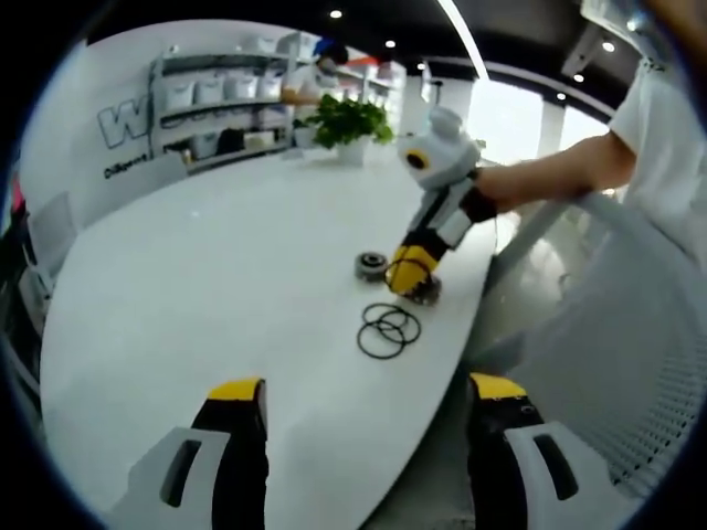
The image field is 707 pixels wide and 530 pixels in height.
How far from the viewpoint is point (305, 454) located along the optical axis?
0.395 feet

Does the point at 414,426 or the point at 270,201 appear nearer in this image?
the point at 414,426

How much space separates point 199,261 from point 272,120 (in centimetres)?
284.4

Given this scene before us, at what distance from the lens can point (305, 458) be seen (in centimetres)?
11.8

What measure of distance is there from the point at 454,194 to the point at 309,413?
0.229m

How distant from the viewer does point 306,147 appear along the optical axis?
1299 mm

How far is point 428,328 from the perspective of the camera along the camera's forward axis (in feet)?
0.728

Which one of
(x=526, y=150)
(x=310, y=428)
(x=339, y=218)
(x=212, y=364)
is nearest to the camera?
(x=310, y=428)

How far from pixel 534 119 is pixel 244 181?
5158mm

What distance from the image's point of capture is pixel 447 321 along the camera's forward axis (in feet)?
0.754

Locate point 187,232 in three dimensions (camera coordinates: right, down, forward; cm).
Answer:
(-34.4, -7.9, 36.9)

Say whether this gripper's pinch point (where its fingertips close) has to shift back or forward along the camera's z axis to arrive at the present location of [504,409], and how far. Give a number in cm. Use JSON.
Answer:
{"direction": "back", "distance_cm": 4.9}

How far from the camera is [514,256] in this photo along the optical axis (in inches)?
12.67

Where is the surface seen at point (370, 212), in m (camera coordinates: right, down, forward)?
(0.020, -0.118, 0.456)

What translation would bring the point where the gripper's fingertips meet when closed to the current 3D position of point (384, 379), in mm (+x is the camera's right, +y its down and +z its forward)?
(16, 28, 60)

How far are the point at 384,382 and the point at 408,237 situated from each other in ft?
0.480

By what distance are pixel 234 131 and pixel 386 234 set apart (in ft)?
7.354

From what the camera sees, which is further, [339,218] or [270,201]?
[270,201]

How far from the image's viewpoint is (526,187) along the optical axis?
8.36 inches

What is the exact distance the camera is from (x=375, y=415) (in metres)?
0.149

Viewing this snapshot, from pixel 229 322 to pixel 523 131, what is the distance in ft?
17.308

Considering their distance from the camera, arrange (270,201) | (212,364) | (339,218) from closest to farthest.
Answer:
(212,364), (339,218), (270,201)

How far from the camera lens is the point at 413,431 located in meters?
0.139

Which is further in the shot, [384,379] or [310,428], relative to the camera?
[384,379]

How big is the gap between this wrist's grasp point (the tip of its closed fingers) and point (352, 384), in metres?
0.063

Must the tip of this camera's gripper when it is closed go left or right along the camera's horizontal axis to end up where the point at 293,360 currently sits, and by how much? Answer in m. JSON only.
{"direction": "left", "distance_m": 0.061}

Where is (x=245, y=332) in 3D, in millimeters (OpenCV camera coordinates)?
(-110, 59, 201)
